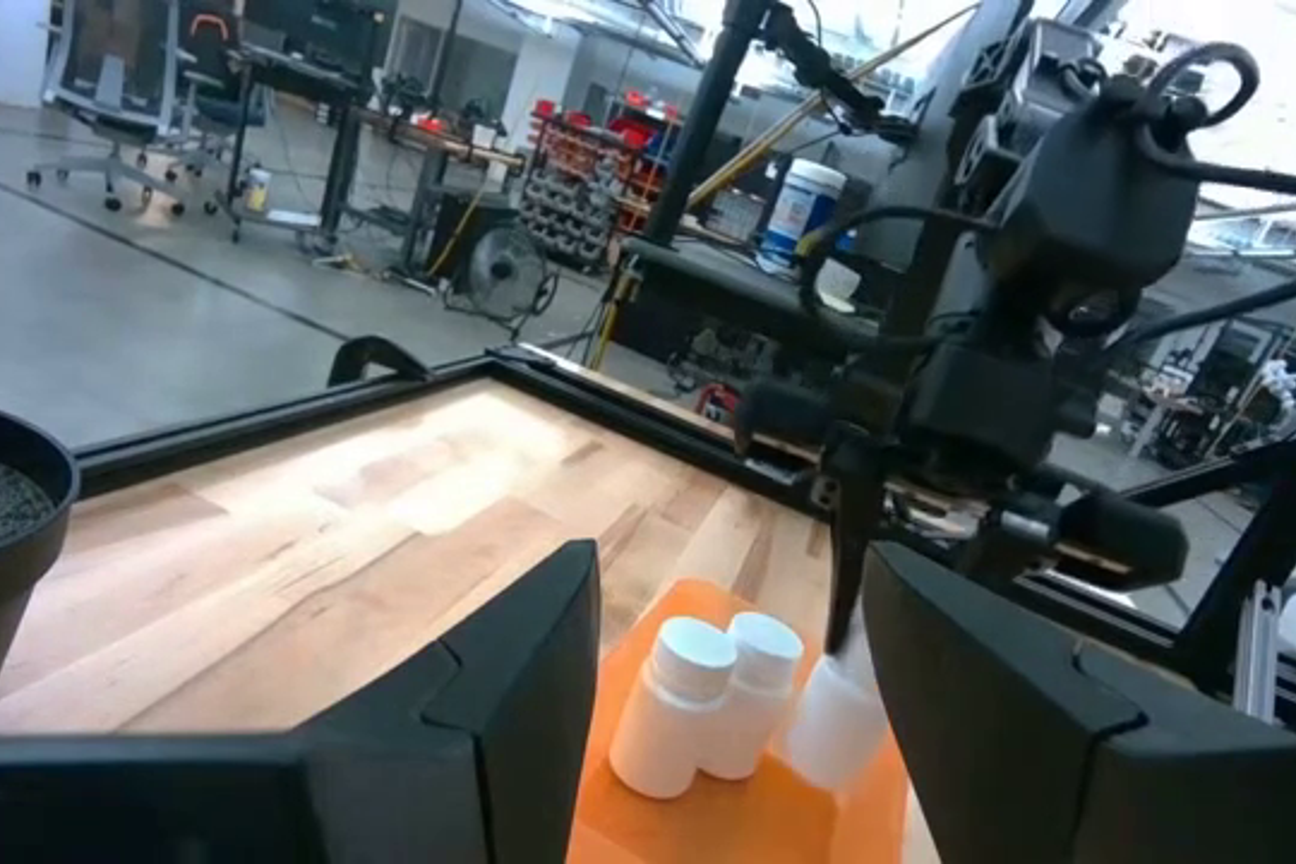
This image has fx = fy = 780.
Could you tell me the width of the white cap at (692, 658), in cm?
It measures about 3 centimeters.
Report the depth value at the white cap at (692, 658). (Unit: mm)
About 321 millimeters from the camera.
